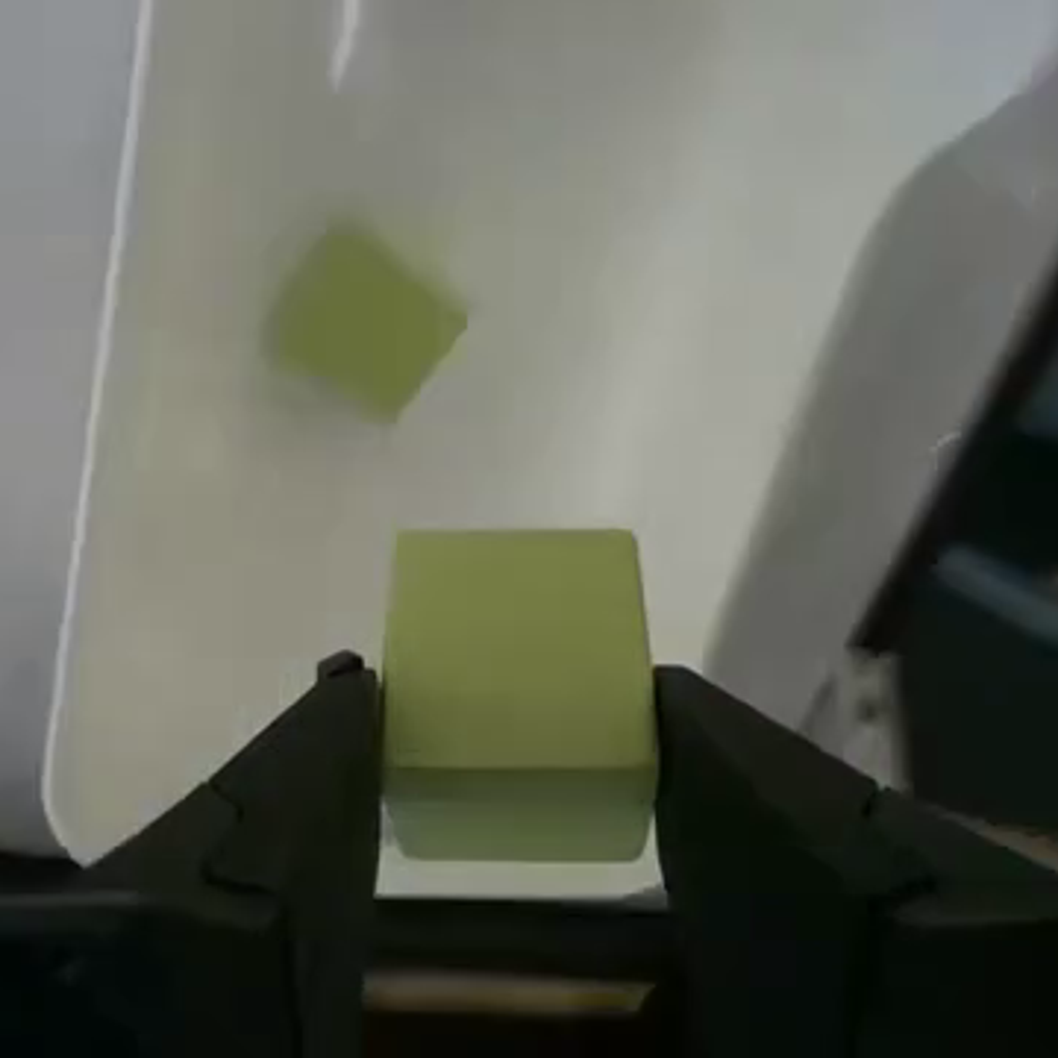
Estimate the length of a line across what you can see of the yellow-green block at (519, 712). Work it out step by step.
Physical span ≈ 3.7 cm
Opposite edges: (517, 534), (522, 860)
Apparent span = √((522 - 517)² + (860 - 534)²) = 326 px
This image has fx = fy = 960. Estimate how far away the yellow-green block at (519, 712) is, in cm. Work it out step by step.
Depth = focal length × physical span / apparent span = 960 × 3.7 / 326 = 10.9 cm
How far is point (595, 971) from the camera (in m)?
0.31
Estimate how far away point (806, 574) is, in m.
0.32
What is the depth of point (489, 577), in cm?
10.6
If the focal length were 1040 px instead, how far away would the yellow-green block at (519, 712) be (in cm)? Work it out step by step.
Depth = focal length × physical span / apparent span = 1040 × 3.7 / 326 = 11.8 cm
